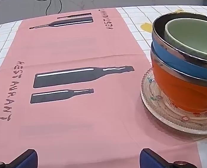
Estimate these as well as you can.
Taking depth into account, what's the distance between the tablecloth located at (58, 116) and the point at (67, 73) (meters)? 0.107 meters or so.
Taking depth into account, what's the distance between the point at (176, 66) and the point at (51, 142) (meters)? 0.171 meters or so.
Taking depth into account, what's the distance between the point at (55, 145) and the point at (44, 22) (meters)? 0.443 meters or so.
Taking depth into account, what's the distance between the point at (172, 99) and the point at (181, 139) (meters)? 0.052 meters or so.
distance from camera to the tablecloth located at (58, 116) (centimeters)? The depth is 30.0 centimeters.
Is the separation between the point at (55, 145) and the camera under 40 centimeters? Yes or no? Yes.
